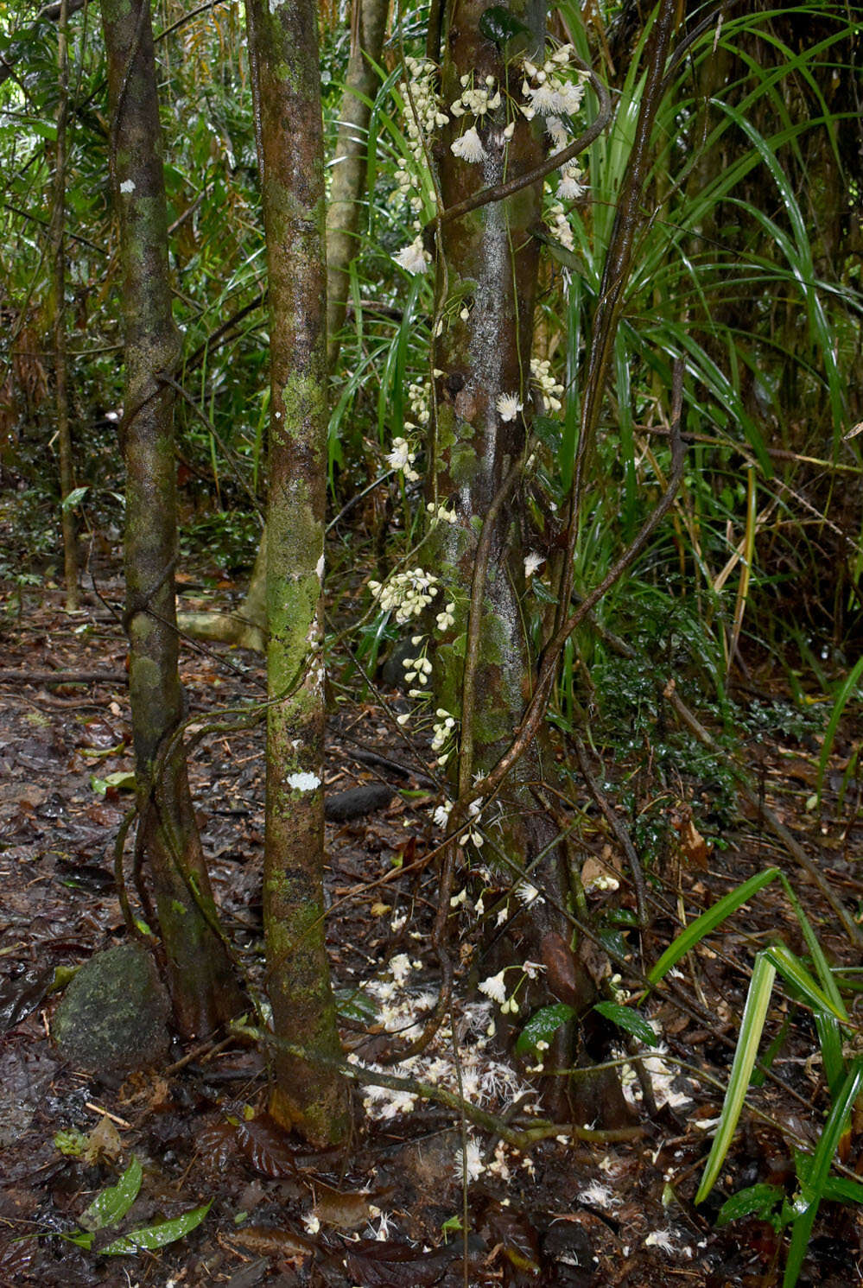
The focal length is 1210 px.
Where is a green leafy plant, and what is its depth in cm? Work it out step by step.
Position in the image: (118, 1209)
Edges: (60, 1235), (204, 1217)
Span in the image = √((204 − 60)² + (1235 − 1217)²) = 145 px
True span ≈ 21.2 cm
Distance = focal length × true span / span in the image = 1210 × 21.2 / 145 = 176.9 cm
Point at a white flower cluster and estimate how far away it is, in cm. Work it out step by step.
Position in the image: (416, 151)
Edges: (409, 272), (421, 58)
Span in the image = √((421 − 409)² + (272 − 58)²) = 214 px
True span ≈ 34.8 cm
Distance = focal length × true span / span in the image = 1210 × 34.8 / 214 = 196.8 cm
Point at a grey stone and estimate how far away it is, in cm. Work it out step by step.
Position in the image: (113, 1012)
Edges: (93, 1070), (138, 946)
Span in the image = √((138 − 93)² + (1070 − 946)²) = 132 px
True span ≈ 22.5 cm
Distance = focal length × true span / span in the image = 1210 × 22.5 / 132 = 206.2 cm
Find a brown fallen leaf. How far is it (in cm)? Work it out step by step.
Position in the image: (272, 1242)
Edges: (231, 1234), (314, 1248)
Span in the image = √((314 − 231)² + (1248 − 1234)²) = 84 px
True span ≈ 12.3 cm
Distance = focal length × true span / span in the image = 1210 × 12.3 / 84 = 177.2 cm
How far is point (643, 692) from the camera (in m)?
2.589
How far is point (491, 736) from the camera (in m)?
2.021
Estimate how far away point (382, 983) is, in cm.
227.1
